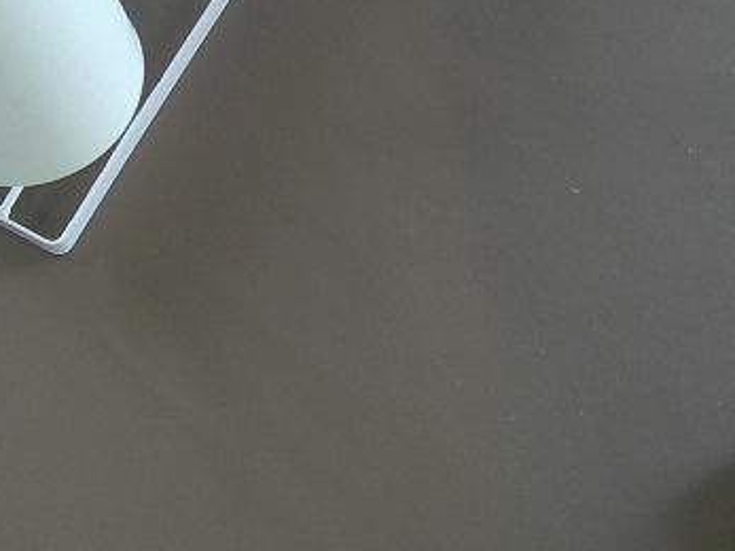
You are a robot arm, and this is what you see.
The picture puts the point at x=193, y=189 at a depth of 0.390 m.
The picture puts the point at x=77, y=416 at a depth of 0.363 m.
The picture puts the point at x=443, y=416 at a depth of 0.378 m.
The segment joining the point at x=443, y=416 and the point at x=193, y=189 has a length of 0.132 m.
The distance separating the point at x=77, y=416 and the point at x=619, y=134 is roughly 0.245 m.
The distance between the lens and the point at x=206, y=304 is 0.379 m.
